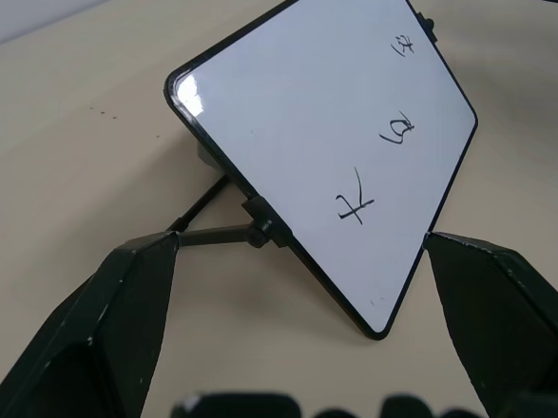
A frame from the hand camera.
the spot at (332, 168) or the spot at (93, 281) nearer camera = spot at (93, 281)
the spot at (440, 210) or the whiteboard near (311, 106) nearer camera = whiteboard near (311, 106)
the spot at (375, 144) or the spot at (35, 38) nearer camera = spot at (375, 144)
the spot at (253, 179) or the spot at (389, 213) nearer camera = spot at (253, 179)
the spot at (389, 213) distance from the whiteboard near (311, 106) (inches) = 3.4
